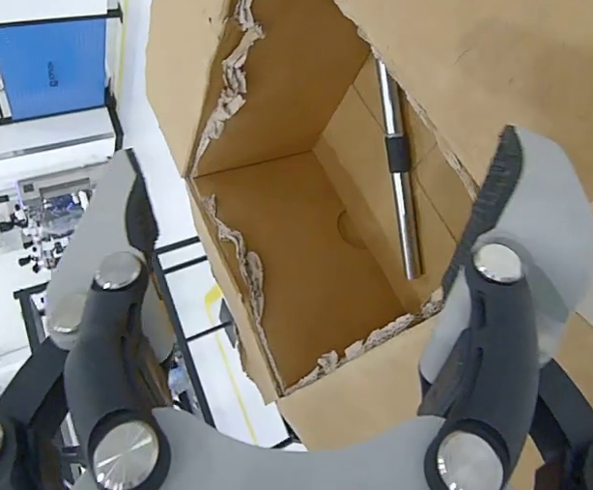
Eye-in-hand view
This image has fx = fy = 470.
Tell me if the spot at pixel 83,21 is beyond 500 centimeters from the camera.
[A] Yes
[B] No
B
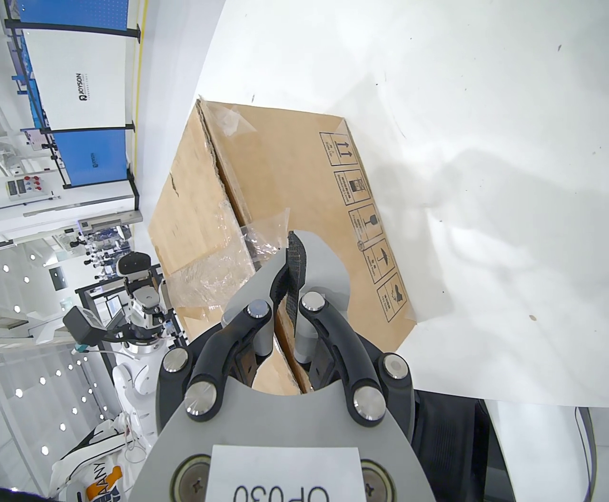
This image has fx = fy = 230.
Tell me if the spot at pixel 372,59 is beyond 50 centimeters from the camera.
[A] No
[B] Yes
A
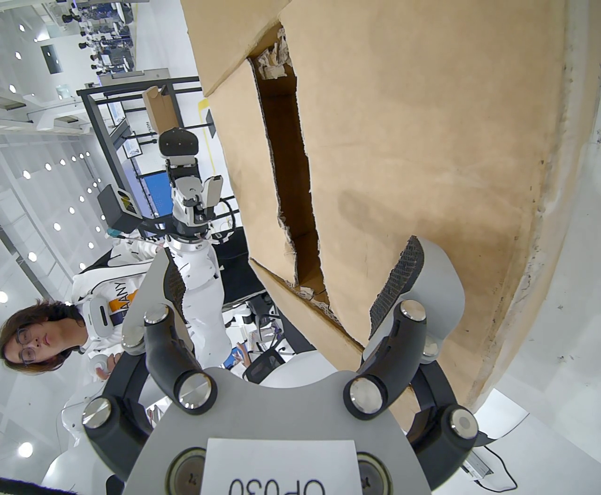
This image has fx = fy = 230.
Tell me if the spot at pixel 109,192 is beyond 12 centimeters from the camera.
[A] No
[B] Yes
B
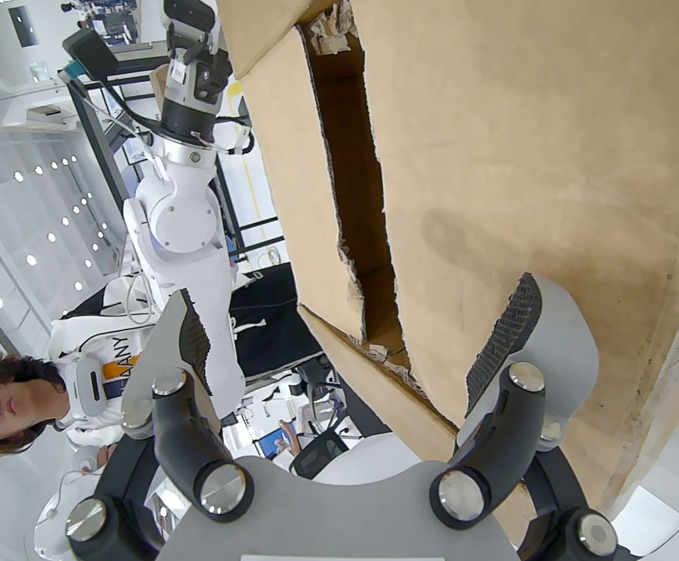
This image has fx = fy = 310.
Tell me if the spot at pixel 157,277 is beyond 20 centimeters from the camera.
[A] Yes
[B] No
A
